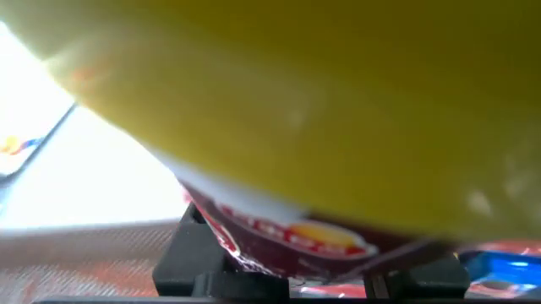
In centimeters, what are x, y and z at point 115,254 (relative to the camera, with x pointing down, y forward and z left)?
(15.1, 41.9, 23.6)

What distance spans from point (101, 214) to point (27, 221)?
0.12 m

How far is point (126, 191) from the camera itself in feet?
1.46

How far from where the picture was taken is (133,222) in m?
0.43

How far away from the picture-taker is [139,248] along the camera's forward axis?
417 millimetres

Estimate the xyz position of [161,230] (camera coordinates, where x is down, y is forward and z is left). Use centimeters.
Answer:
(11.5, 42.4, 16.8)

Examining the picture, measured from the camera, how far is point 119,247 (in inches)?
16.57

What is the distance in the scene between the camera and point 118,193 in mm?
445

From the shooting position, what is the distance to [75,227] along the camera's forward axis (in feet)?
1.42

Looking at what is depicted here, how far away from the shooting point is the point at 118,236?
1.396ft

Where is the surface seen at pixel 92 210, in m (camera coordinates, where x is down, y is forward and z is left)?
(0.088, 0.439, 0.284)

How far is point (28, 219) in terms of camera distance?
0.44 meters

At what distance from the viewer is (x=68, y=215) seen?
0.44 meters
